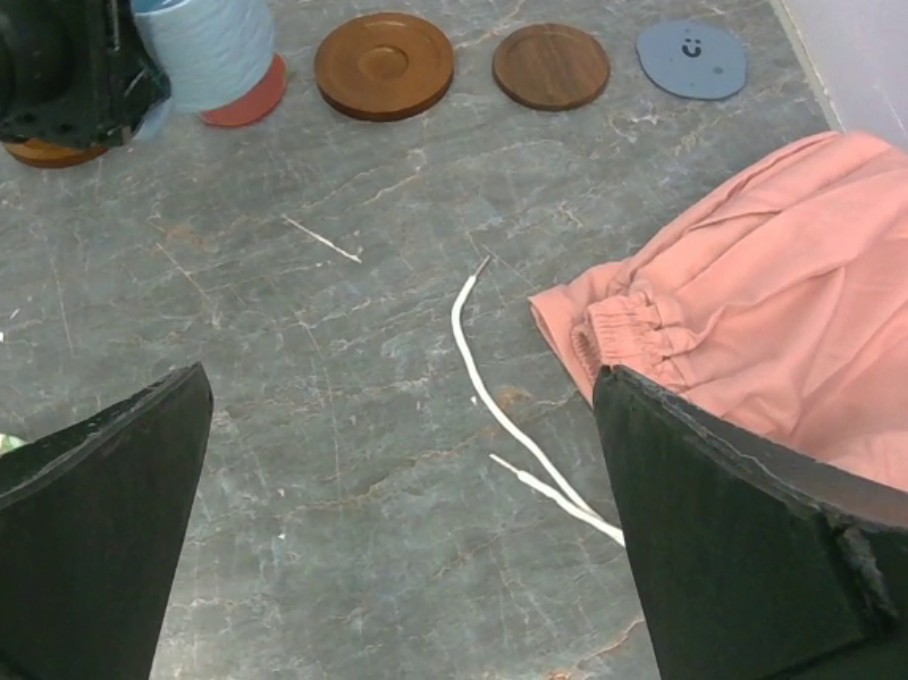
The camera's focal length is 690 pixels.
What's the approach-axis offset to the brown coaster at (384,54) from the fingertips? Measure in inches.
approx. 16.2 inches
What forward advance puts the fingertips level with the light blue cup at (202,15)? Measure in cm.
approx. 27.1 centimetres
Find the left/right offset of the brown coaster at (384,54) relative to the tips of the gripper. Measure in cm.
left by 1.7 centimetres
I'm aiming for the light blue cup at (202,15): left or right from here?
left
